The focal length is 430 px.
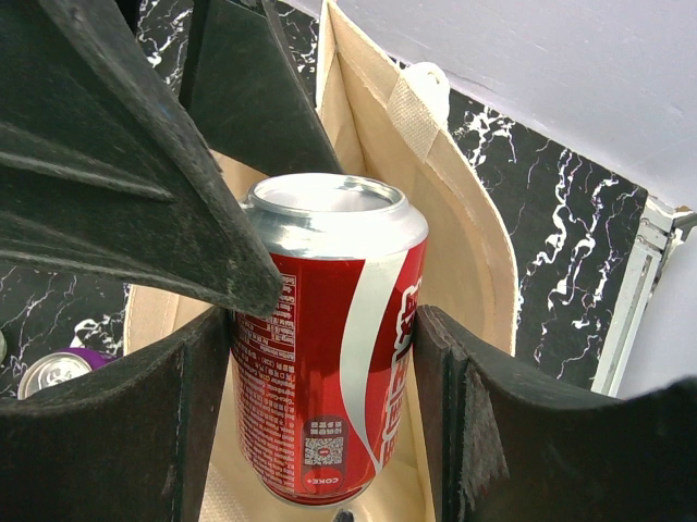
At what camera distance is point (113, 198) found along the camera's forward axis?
3.65 inches

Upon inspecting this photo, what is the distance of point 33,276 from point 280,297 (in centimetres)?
45.8

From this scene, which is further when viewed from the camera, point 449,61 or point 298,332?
point 449,61

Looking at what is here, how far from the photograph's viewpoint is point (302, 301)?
115mm

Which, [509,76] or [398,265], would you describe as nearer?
[398,265]

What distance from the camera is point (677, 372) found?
0.473 metres

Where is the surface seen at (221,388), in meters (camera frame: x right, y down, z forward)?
(-0.040, 0.039, 0.133)

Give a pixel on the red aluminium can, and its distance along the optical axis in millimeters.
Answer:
[327,272], 112 millimeters

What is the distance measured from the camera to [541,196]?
56.1cm

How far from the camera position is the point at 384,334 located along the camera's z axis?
0.127 metres

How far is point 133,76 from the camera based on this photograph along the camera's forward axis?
7.8 cm

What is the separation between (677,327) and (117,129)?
626 mm

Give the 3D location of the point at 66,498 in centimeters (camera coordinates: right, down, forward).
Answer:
(-4.1, 3.4, 6.1)

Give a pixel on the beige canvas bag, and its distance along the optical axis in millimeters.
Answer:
(463, 216), 237 millimeters

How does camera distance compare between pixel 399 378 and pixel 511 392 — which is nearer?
pixel 511 392

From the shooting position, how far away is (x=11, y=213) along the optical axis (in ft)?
0.302

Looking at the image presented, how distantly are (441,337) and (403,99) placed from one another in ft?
0.509

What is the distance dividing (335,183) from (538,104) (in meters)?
0.525

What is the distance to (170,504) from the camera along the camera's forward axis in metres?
0.092
